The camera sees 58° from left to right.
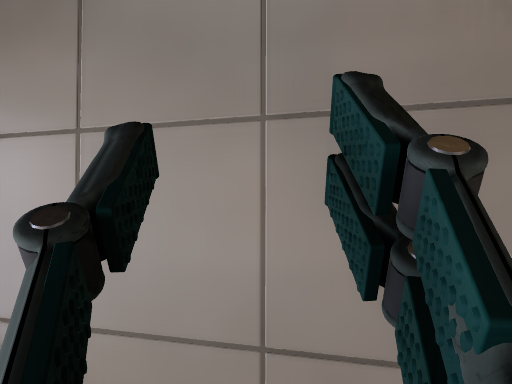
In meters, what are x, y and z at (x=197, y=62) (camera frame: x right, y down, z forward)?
(-0.042, -0.093, 0.334)

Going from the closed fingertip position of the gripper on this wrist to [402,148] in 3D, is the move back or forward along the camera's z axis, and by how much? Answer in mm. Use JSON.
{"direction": "back", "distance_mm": 30}

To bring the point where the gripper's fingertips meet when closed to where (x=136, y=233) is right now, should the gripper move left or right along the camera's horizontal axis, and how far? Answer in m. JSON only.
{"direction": "left", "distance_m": 0.027}

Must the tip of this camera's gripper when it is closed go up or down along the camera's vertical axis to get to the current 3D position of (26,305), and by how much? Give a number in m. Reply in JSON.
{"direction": "down", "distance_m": 0.024}

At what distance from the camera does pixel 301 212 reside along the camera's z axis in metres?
0.303

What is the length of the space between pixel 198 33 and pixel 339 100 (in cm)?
23.2

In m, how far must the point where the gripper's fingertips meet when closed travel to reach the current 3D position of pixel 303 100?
0.187

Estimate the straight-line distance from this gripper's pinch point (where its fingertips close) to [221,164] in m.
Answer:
0.196

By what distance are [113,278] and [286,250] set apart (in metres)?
0.140

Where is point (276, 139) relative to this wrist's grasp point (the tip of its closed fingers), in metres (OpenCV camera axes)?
(0.017, -0.030, 0.181)

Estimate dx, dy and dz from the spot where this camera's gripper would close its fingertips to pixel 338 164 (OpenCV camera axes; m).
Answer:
(0.029, -0.003, 0.011)

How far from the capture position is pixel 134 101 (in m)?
0.351

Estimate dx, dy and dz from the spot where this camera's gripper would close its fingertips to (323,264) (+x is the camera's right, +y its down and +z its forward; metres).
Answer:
(0.047, 0.052, 0.167)

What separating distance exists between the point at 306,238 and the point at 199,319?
0.097m

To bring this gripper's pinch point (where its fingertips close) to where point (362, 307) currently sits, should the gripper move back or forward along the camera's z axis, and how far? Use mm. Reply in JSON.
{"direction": "forward", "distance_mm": 158}

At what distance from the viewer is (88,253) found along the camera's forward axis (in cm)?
9.7

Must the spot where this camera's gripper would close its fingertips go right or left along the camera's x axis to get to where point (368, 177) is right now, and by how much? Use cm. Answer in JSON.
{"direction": "right", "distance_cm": 2.9}

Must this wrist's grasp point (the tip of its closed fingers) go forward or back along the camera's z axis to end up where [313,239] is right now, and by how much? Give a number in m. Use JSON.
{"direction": "forward", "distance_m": 0.170}

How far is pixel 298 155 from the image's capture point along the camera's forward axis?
30.5 cm

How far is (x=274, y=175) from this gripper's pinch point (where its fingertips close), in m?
0.181
